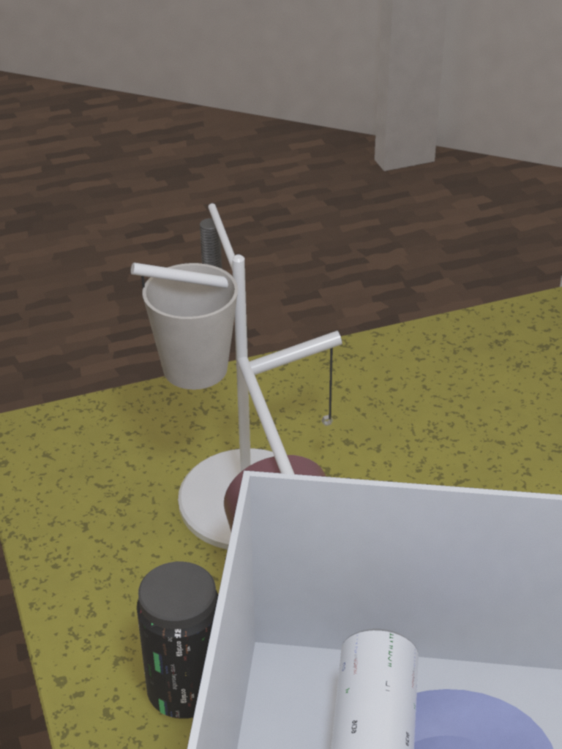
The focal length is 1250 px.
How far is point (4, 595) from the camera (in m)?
2.396
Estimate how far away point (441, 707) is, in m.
1.068
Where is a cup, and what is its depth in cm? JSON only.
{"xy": [192, 338], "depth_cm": 109.5}
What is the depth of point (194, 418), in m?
1.425
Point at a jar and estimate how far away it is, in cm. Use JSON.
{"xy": [175, 634], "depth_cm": 103.3}
